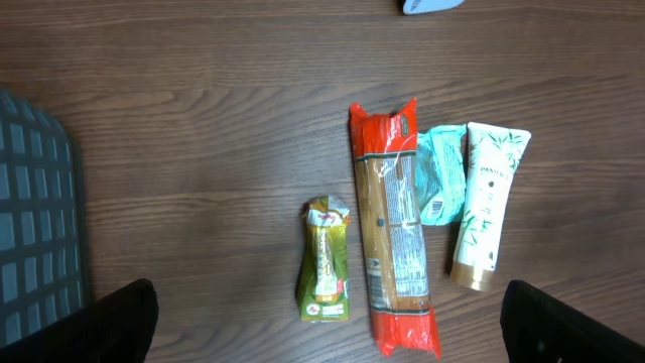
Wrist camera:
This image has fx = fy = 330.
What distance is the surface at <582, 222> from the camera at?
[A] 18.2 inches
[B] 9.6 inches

A

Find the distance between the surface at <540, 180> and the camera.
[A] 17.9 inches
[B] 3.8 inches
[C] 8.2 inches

A

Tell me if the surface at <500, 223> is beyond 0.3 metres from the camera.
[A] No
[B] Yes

B

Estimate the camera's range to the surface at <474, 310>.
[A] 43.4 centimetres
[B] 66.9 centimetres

A

